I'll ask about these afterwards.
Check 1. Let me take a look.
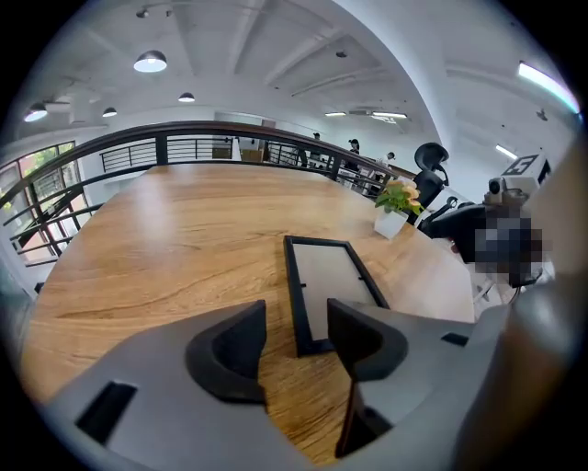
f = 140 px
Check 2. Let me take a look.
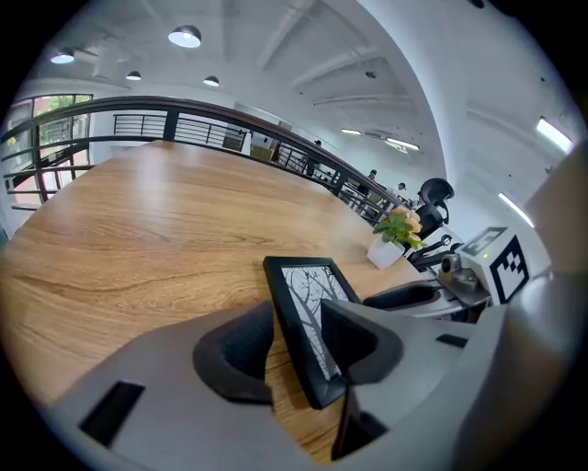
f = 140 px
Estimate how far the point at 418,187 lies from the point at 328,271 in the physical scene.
Taking depth into account, the point at 328,271 and the point at 418,187 are 554.0 cm apart.

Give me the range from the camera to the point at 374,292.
The z-distance from the camera to the point at 374,292 is 21.4 cm.

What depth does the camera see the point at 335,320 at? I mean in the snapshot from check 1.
Looking through the camera, the point at 335,320 is about 7.9 cm away.

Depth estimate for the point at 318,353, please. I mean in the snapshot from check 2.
The camera sees the point at 318,353 at a depth of 9.5 cm.

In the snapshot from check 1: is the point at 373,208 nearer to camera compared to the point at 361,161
Yes

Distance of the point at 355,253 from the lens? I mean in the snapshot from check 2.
The camera is separated from the point at 355,253 by 30.2 cm.

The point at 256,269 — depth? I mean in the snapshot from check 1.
Measured from the camera, the point at 256,269 is 16.0 cm away.

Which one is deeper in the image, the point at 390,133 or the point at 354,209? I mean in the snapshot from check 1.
Between the point at 354,209 and the point at 390,133, the more distant from the lens is the point at 390,133.

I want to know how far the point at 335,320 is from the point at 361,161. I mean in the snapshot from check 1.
The point at 335,320 and the point at 361,161 sit about 150.4 cm from each other.

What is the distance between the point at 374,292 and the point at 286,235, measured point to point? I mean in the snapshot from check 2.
As the crow flies, the point at 374,292 to the point at 286,235 is 18.7 cm.

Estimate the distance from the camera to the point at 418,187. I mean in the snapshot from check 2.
The camera sees the point at 418,187 at a depth of 356.5 cm.

